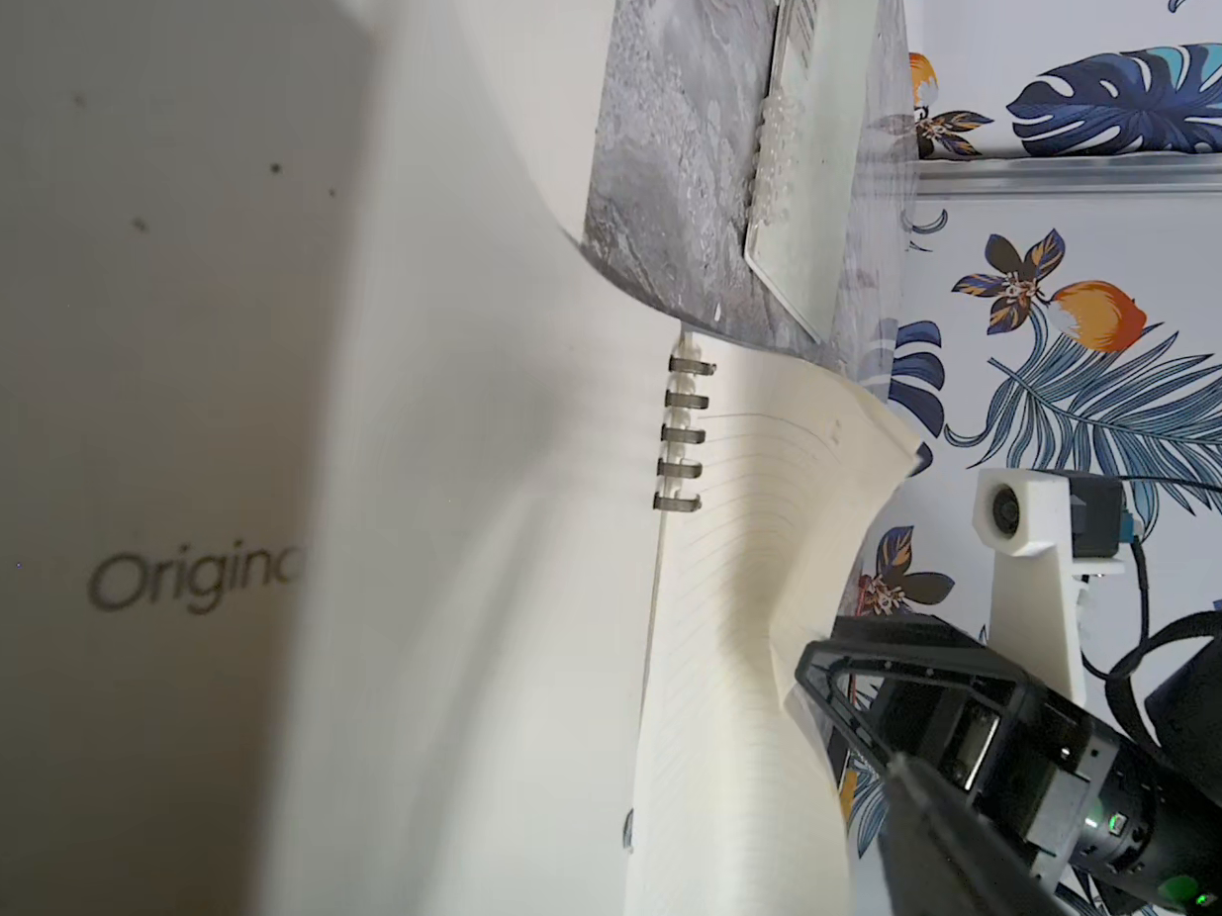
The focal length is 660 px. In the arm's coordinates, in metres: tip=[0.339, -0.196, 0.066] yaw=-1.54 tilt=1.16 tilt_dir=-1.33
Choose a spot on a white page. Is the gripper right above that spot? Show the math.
White page: pixel (441, 892)
Spot straight below the gripper: (397, 700)
Offset right in the picture ≈ 0.005 m
Offset up in the picture ≈ -0.045 m
Picture right, in the arm's axes = (cos(yaw), sin(yaw)) = (cos(-1.54), sin(-1.54)) = (0.031, -1.000)
Picture up, in the arm's axes = (-sin(yaw), cos(yaw)) = (1.000, 0.031)
Move = offset right × picture right + offset up × picture up = 0.005 × (0.031, -1.000) + (-0.045) × (1.000, 0.031) = (-0.045, -0.006) m
New position = tip + move = (0.339, -0.196) + (-0.045, -0.006) = (0.294, -0.202) m
Length of the move = √((-0.045)² + (-0.006)²) = 0.045 m
Lined up (within 0.02 m)? 0.045 ≥ 0.02, so no
